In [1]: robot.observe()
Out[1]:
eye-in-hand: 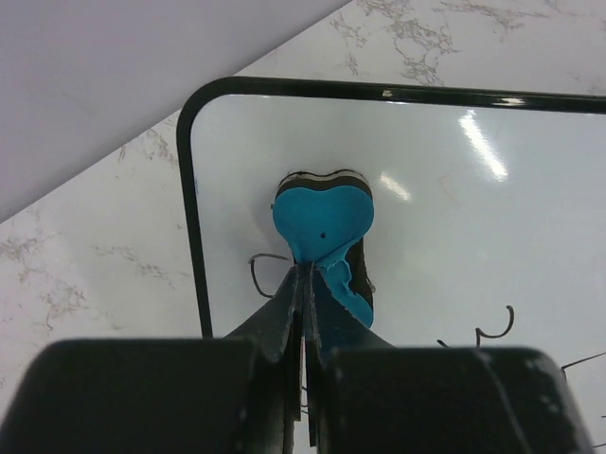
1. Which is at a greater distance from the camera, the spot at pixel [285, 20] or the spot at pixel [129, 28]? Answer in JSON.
{"result": "spot at pixel [285, 20]"}
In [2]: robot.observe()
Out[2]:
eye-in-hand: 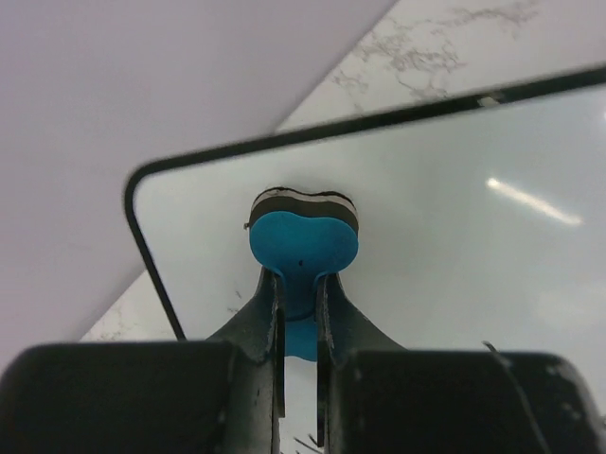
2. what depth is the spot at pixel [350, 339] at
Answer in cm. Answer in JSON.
{"result_cm": 8}
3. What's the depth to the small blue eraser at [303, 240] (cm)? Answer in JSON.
{"result_cm": 12}
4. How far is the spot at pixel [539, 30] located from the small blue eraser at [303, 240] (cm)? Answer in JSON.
{"result_cm": 35}
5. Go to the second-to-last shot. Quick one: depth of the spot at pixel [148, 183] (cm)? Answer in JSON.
{"result_cm": 34}
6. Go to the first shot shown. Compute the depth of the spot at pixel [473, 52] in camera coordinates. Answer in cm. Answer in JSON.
{"result_cm": 37}
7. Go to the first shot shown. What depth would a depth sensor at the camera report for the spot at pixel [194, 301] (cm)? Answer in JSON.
{"result_cm": 32}
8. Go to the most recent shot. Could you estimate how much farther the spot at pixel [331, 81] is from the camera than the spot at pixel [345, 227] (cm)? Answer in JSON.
{"result_cm": 27}
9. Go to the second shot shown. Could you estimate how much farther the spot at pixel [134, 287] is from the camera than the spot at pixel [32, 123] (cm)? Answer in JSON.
{"result_cm": 16}
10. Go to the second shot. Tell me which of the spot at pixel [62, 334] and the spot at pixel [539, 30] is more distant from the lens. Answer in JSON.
{"result": "spot at pixel [62, 334]"}
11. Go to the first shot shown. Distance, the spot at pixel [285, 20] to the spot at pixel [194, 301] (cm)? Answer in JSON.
{"result_cm": 28}
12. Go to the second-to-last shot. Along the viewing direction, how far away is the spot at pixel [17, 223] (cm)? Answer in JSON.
{"result_cm": 34}
